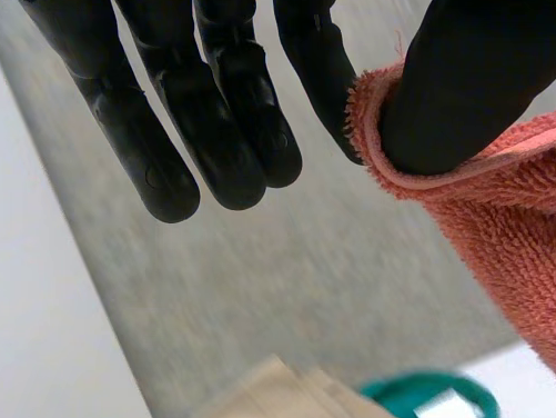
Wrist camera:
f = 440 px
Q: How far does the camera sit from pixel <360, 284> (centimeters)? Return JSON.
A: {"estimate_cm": 63.7}
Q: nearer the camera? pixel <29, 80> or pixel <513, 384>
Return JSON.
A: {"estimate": "pixel <513, 384>"}
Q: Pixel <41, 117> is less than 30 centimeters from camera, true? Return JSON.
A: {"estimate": false}
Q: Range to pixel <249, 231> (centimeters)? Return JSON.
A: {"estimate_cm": 63.9}
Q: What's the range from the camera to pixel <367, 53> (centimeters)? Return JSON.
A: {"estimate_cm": 62.6}
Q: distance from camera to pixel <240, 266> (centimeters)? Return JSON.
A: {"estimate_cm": 64.1}
